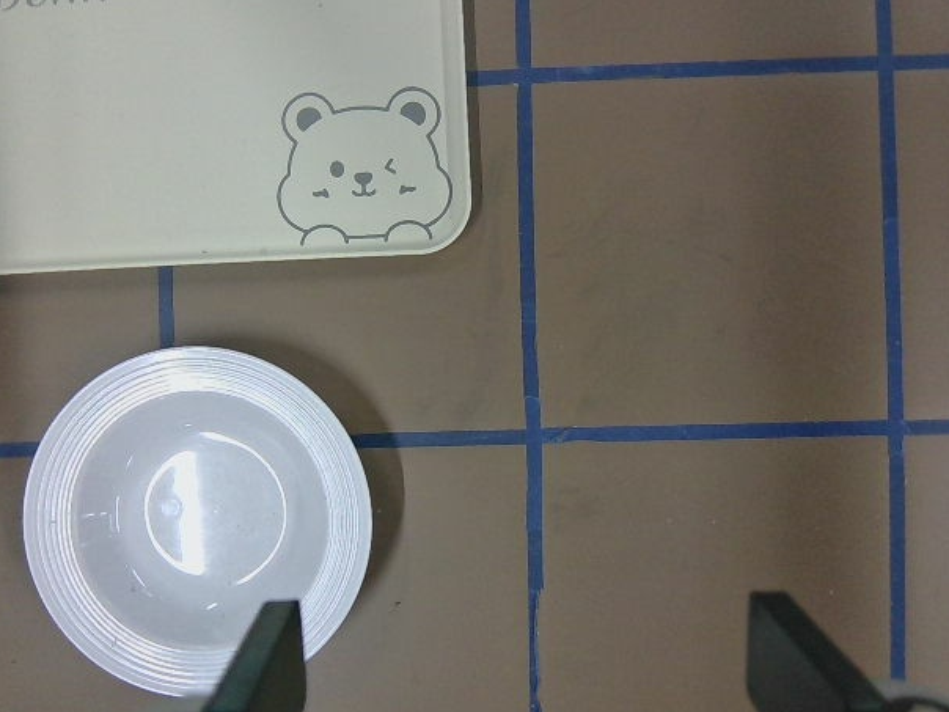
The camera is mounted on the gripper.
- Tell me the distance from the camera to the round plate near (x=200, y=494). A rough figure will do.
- About 48cm
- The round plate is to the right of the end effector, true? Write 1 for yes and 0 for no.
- 0
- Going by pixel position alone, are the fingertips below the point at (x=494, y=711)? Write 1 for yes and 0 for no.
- 0
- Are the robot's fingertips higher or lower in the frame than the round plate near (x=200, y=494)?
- Lower
